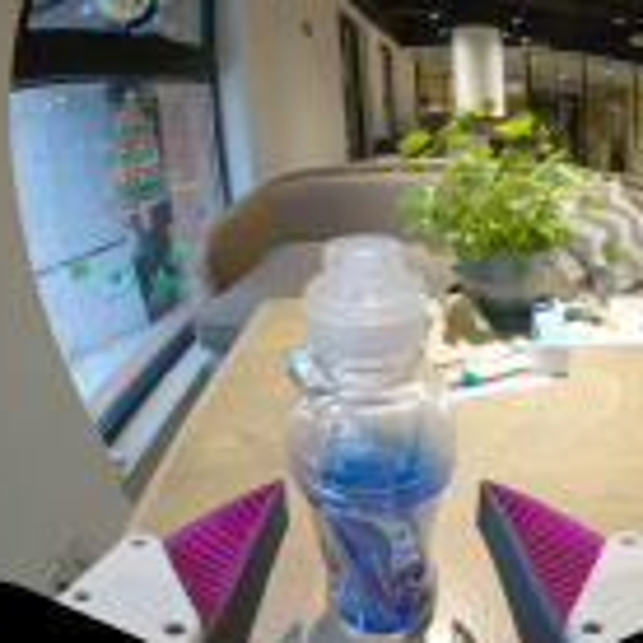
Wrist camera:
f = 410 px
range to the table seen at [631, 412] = 33.6 centimetres.
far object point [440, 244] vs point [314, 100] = Point [314, 100].
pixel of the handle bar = Not in view.
